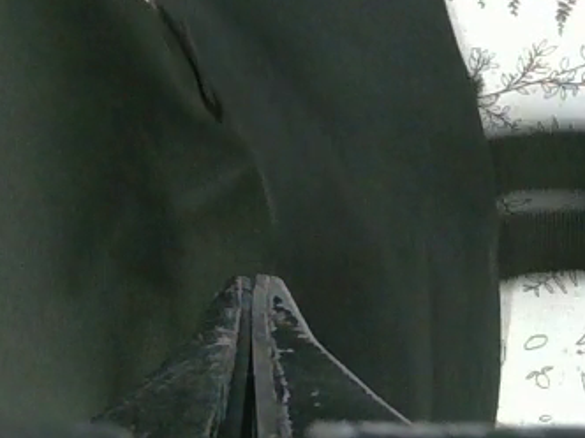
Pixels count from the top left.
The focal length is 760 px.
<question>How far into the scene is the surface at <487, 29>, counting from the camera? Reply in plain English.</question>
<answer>The distance from the camera to the surface at <487, 29> is 29.3 cm.</answer>
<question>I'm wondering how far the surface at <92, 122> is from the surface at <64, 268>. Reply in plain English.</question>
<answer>Measured in 3D, the distance from the surface at <64, 268> to the surface at <92, 122> is 4.7 cm.</answer>
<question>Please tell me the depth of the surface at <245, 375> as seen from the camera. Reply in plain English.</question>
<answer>From the viewpoint of this photo, the surface at <245, 375> is 9.6 cm away.</answer>
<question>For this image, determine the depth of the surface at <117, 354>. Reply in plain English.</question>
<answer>From the lens, the surface at <117, 354> is about 24.3 cm away.</answer>
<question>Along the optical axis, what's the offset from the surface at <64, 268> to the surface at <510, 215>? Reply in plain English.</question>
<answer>Along the viewing axis, the surface at <510, 215> lies beyond the surface at <64, 268> by 4.1 cm.</answer>
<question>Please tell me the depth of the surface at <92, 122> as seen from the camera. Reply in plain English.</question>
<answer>Looking through the camera, the surface at <92, 122> is about 23.7 cm away.</answer>
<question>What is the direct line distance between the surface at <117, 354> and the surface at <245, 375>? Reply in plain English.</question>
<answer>The estimated distance from the surface at <245, 375> to the surface at <117, 354> is 15.7 cm.</answer>
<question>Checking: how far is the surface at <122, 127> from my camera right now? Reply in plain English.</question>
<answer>The camera depth at the surface at <122, 127> is 23.9 cm.</answer>
